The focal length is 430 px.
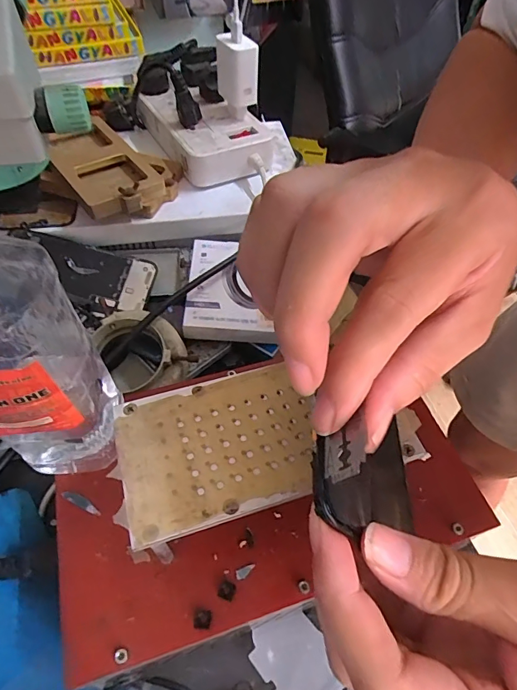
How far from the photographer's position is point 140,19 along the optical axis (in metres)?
0.995

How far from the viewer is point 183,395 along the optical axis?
0.828ft

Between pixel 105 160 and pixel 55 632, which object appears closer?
pixel 55 632

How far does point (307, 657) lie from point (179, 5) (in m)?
1.104

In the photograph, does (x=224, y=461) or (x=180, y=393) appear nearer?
(x=224, y=461)

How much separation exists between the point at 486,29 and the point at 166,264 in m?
0.335

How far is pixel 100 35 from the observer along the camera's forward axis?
55.3 cm

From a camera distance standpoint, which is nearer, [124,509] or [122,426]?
[124,509]

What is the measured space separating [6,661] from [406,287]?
0.311m

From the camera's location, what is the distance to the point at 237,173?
1.552 feet

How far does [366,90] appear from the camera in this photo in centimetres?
104.7

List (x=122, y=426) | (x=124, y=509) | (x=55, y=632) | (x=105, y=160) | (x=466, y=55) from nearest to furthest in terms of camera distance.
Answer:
(x=124, y=509)
(x=122, y=426)
(x=55, y=632)
(x=466, y=55)
(x=105, y=160)

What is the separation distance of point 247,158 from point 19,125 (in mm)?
232

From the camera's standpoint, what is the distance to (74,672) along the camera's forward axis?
8.58 inches

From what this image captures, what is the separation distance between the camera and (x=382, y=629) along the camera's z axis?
135 mm

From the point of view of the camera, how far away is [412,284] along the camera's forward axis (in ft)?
0.460

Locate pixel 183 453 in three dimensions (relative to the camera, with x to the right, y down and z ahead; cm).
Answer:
(-4.1, 5.8, 23.1)

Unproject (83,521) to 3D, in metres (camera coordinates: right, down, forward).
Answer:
(-0.106, 0.107, 0.261)

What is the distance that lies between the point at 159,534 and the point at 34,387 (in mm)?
91

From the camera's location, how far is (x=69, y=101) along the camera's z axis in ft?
1.031

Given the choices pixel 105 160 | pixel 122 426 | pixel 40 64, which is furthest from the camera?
pixel 40 64

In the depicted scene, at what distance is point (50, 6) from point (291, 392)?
576 millimetres

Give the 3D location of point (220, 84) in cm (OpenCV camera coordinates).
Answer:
(-4.2, -28.8, 47.5)
